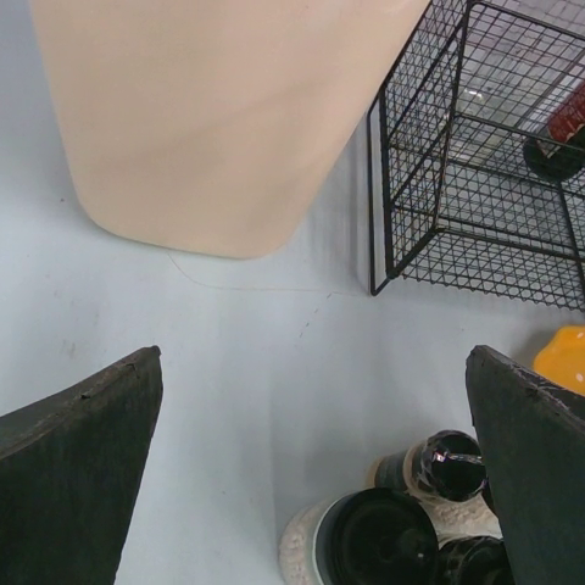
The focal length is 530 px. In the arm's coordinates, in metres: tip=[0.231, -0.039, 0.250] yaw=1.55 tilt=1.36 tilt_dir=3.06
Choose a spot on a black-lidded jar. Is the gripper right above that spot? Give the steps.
Black-lidded jar: pixel (438, 472)
Going straight down, the gripper lands at: (214, 482)
Error right in the image ≈ 0.116 m
Error up in the image ≈ -0.005 m
Image right, in the arm's axes = (cos(yaw), sin(yaw)) = (cos(1.55), sin(1.55)) = (0.021, 1.000)
Image up, in the arm's axes = (-sin(yaw), cos(yaw)) = (-1.000, 0.021)
Move = error right * image right + error up * image up = 0.116 * (0.021, 1.000) + (-0.005) * (-1.000, 0.021) = (0.007, 0.116) m
Target = tip + move = (0.231, -0.039) + (0.007, 0.116) = (0.238, 0.077) m
Distance to move = sqrt(0.007^2 + 0.116^2) = 0.116 m
Lined up (within 0.02 m)? 0.116 >= 0.02, so no
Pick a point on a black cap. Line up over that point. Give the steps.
Black cap: pixel (377, 535)
Going straight down, the gripper lands at: (214, 482)
Error right in the image ≈ 0.074 m
Error up in the image ≈ -0.038 m
Image right, in the arm's axes = (cos(yaw), sin(yaw)) = (cos(1.55), sin(1.55)) = (0.021, 1.000)
Image up, in the arm's axes = (-sin(yaw), cos(yaw)) = (-1.000, 0.021)
Move = error right * image right + error up * image up = 0.074 * (0.021, 1.000) + (-0.038) * (-1.000, 0.021) = (0.040, 0.073) m
Target = tip + move = (0.231, -0.039) + (0.040, 0.073) = (0.271, 0.034) m
Distance to move = sqrt(0.040^2 + 0.073^2) = 0.083 m
Lined up before moving (within 0.02 m)? 0.083 >= 0.02, so no
